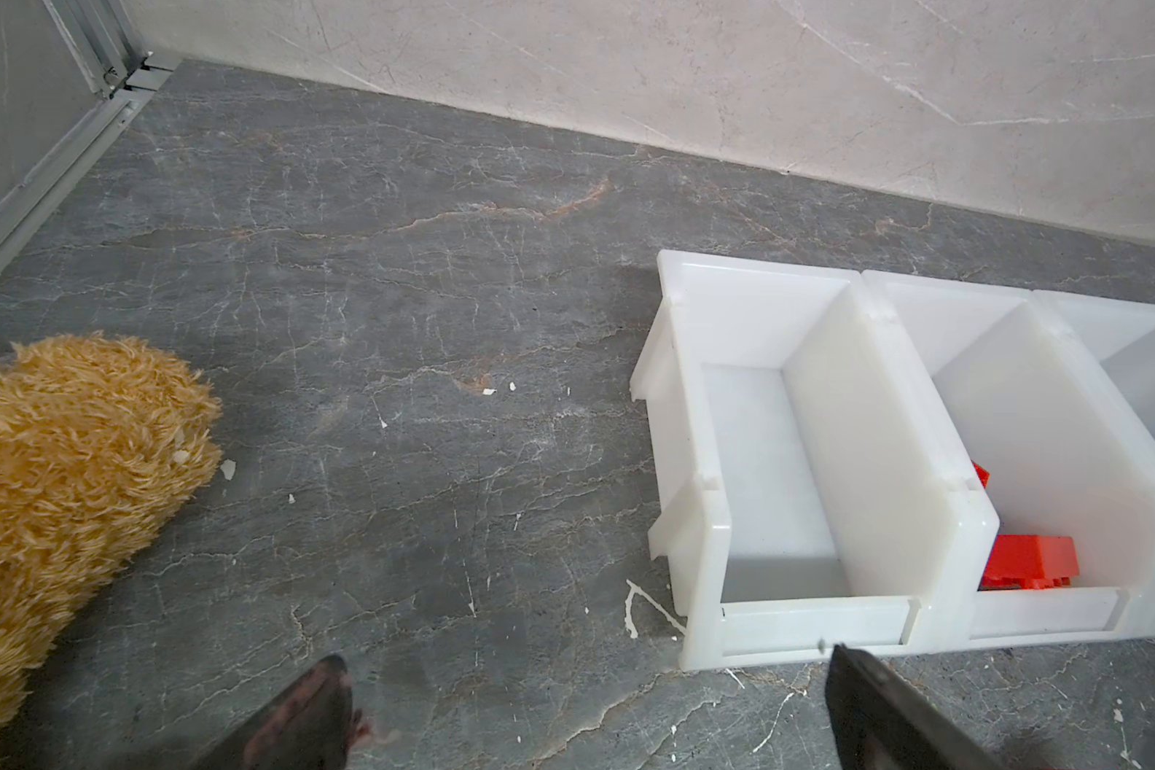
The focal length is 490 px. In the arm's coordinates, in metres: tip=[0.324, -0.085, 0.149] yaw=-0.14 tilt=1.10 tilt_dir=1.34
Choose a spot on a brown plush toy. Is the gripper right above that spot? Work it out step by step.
Brown plush toy: at (60, 450)
Spot straight below the gripper: (536, 747)
Error right in the picture ≈ -0.158 m
Error up in the picture ≈ 0.065 m
Picture right, in the arm's axes = (cos(yaw), sin(yaw)) = (cos(-0.14), sin(-0.14)) = (0.990, -0.140)
Picture up, in the arm's axes = (-sin(yaw), cos(yaw)) = (0.140, 0.990)
Move = error right × picture right + error up × picture up = -0.158 × (0.990, -0.140) + 0.065 × (0.140, 0.990) = (-0.147, 0.086) m
Target = tip + move = (0.324, -0.085) + (-0.147, 0.086) = (0.177, 0.001) m
Length of the move = √((-0.147)² + 0.086²) = 0.170 m
Lined up (within 0.02 m)? 0.170 ≥ 0.02, so no
